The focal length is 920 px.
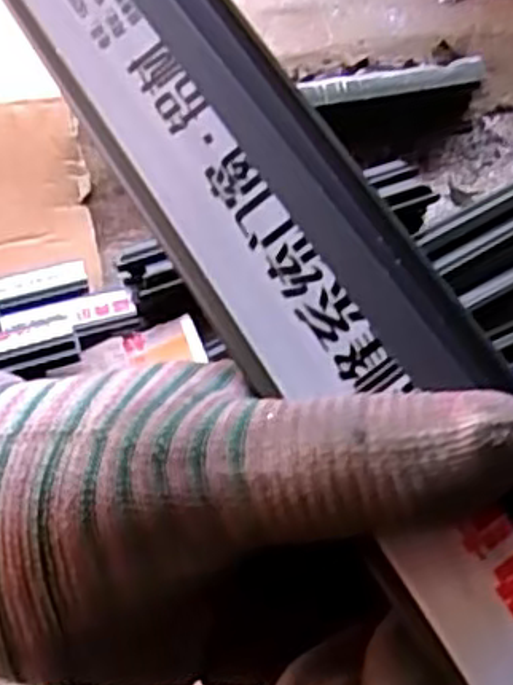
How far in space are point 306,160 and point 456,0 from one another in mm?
898

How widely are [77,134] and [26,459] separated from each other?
0.760 m

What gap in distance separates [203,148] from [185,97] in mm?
18

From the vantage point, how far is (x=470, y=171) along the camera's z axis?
0.951 m

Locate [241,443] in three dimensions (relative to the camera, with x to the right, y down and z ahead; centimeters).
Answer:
(-0.3, 2.0, 18.5)

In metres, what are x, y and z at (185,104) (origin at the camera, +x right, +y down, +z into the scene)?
(-0.018, -0.063, 0.244)

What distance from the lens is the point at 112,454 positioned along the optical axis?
19.1cm

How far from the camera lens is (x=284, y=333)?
216 millimetres

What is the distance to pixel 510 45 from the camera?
3.252 ft

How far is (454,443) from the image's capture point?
173mm

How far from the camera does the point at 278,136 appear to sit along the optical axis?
0.231 metres

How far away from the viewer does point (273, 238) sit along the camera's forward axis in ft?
0.728

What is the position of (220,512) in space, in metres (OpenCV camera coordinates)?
(-0.007, 0.033, 0.185)

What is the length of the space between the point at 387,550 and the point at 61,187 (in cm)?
76.4

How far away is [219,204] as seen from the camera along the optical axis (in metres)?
0.232

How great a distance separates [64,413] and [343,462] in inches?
2.56

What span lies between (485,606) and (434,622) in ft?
0.035

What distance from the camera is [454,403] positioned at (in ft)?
0.593
